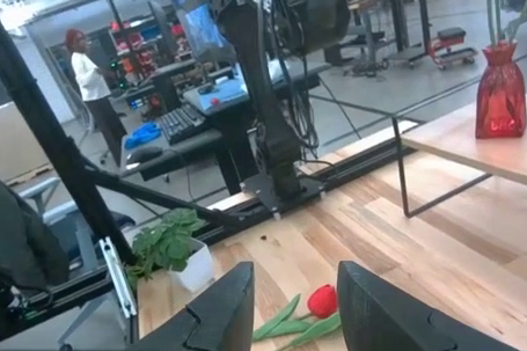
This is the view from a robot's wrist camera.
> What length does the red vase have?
4.4 inches.
